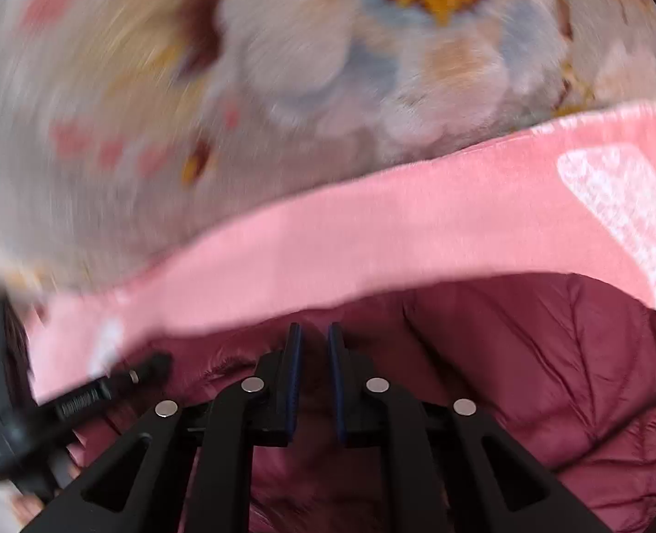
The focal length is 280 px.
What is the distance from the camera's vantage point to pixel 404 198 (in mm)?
195

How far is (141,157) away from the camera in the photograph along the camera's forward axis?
0.156 metres

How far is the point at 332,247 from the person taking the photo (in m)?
0.197

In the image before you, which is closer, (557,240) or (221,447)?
(221,447)

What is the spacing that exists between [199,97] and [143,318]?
0.878ft

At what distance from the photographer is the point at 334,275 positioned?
18.3 centimetres

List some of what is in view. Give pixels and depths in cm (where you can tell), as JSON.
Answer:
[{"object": "maroon jacket", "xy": [545, 363]}, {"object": "pink garment", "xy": [361, 238], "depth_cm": 19.0}]

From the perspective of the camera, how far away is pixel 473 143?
192mm

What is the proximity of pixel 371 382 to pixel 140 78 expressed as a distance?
0.593ft

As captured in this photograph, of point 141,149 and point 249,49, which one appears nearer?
point 249,49

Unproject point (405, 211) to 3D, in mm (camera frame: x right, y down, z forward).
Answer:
(54, -38, 189)

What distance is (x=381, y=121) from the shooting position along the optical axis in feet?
0.579

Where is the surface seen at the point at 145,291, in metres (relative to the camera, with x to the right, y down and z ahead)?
(-0.241, 0.035, 0.320)

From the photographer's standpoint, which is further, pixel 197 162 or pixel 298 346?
pixel 197 162

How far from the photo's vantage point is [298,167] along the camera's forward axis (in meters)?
0.207

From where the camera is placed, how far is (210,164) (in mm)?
182

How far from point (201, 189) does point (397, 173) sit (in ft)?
0.513

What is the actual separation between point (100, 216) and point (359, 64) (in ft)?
0.823
